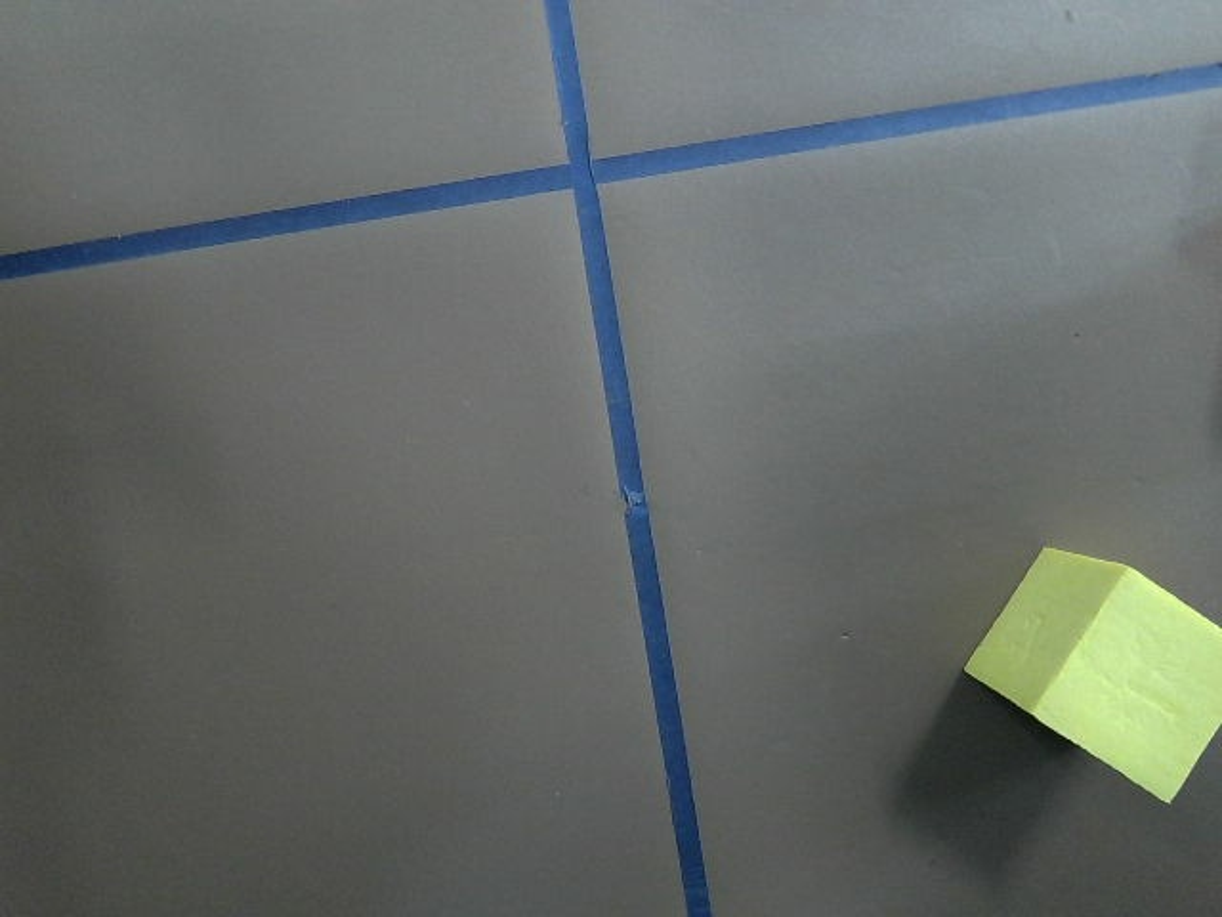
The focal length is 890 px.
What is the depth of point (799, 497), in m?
0.36
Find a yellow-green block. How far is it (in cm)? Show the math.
Pixel: (1104, 667)
Edges: (1065, 737), (1163, 589)
Span in the image = √((1163 − 1065)² + (737 − 589)²) = 178 px
True span ≈ 6.1 cm
Distance from the camera = focal length × true span ÷ span in the image = 890 × 6.1 ÷ 178 = 30.5 cm
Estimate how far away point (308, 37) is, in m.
0.35
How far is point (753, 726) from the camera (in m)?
0.36
